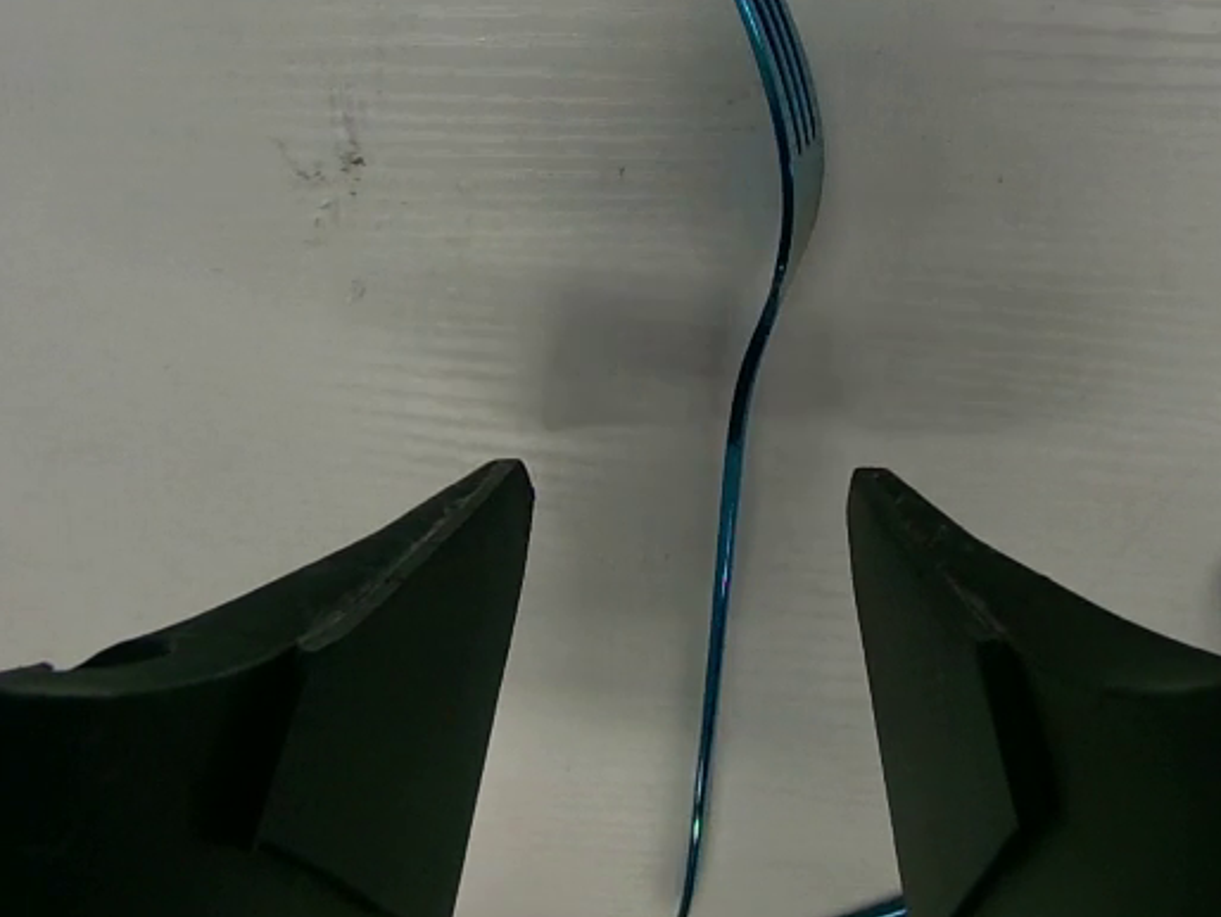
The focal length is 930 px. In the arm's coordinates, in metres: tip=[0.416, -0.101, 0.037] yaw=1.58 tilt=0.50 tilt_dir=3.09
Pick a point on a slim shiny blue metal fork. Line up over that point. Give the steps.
Slim shiny blue metal fork: at (801, 193)
Where the gripper would land: (688, 448)
Offset right in the image ≈ 0.018 m
Offset up in the image ≈ 0.045 m
Image right, in the arm's axes = (cos(yaw), sin(yaw)) = (cos(1.58), sin(1.58)) = (-0.009, 1.000)
Image up, in the arm's axes = (-sin(yaw), cos(yaw)) = (-1.000, -0.009)
Move = offset right × image right + offset up × image up = 0.018 × (-0.009, 1.000) + 0.045 × (-1.000, -0.009) = (-0.045, 0.018) m
Goal = tip + move = (0.416, -0.101) + (-0.045, 0.018) = (0.371, -0.083) m
Distance to move = √((-0.045)² + 0.018²) = 0.048 m
Lined up already (within 0.02 m)? 0.048 ≥ 0.02, so no
